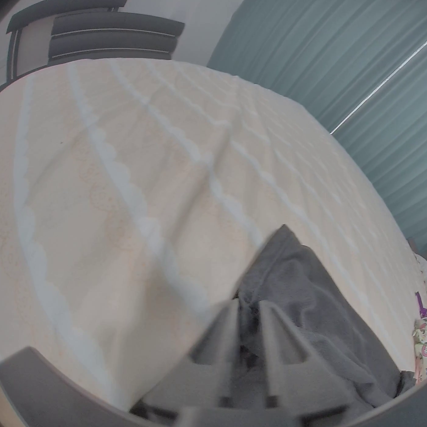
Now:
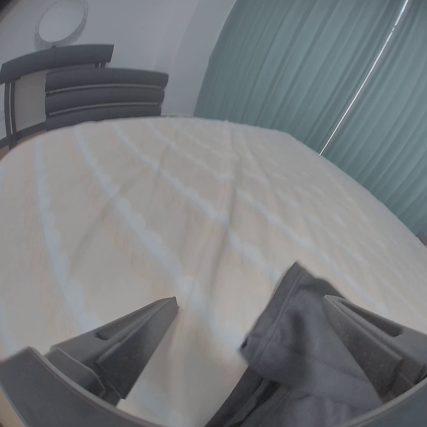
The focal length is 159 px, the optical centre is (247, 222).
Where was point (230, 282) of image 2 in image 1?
[200, 232]
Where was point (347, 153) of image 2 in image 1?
[357, 141]
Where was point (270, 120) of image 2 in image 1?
[284, 88]
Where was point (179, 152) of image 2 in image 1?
[175, 93]
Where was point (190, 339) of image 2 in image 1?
[138, 290]
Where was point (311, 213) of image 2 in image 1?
[308, 182]
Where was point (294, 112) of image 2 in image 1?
[311, 86]
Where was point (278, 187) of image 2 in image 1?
[278, 148]
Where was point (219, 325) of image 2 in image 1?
[177, 279]
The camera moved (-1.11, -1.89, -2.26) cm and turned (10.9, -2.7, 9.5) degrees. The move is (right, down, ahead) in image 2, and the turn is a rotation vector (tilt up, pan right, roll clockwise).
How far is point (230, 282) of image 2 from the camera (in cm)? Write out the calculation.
In image 1: (200, 232)
Lens distortion: small
Corrected for the turn = (200, 232) rotated by (-10.9, 2.7, -9.5) degrees = (211, 270)
Disparity in x = 211 - 230 = -19 px
Pixels from centre = 211 - 247 = -36 px
Depth = (focal length * move right - pixels from centre * move ahead) / disparity = (159 * (-1.11) - (-36) * (-2.26)) / (-19) = (-176.49 - 81.36) / (-19) = -257.85 / (-19) = 13.6 cm
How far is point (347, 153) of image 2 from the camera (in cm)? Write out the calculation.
In image 1: (357, 141)
Lens distortion: too large to triangulate
Estimated depth ≈ 120.0 cm
